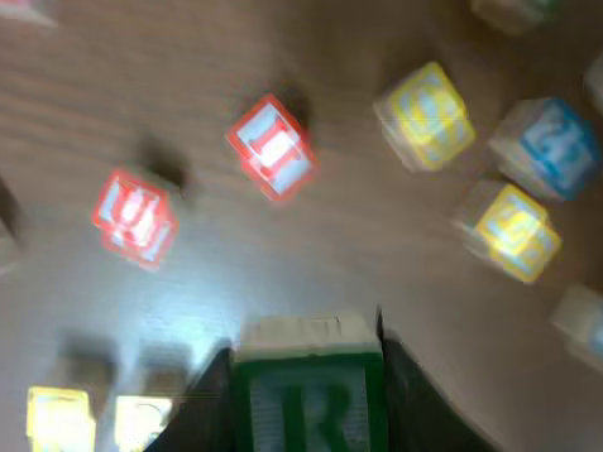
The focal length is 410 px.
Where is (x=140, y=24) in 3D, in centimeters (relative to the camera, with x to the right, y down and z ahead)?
(-8.3, -10.4, 20.8)

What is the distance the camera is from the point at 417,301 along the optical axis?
0.829 feet

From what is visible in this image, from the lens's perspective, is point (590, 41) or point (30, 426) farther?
point (590, 41)

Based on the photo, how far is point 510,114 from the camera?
23.7cm

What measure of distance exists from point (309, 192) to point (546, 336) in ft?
0.599

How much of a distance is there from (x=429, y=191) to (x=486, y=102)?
59 millimetres

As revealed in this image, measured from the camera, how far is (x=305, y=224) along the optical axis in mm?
237

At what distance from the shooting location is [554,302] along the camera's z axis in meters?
0.262

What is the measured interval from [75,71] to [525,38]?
0.804 feet

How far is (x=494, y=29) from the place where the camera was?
0.227m

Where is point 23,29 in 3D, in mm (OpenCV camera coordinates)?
(-141, -99, 203)

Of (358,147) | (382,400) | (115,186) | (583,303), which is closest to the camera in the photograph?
(382,400)

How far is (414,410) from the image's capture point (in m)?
0.063

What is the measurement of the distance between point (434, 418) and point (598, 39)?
10.46 inches

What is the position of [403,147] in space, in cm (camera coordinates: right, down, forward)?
(5.4, -4.2, 21.8)

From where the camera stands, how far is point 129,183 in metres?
0.193

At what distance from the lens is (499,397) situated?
0.271 m

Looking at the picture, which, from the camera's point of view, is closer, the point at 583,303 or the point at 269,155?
the point at 269,155

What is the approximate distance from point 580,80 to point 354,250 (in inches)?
6.47

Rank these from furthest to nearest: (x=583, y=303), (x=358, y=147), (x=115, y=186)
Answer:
(x=583, y=303), (x=358, y=147), (x=115, y=186)

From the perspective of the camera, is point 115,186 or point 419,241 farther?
point 419,241

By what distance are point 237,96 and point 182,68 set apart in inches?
1.24

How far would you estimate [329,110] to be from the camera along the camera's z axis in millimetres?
226
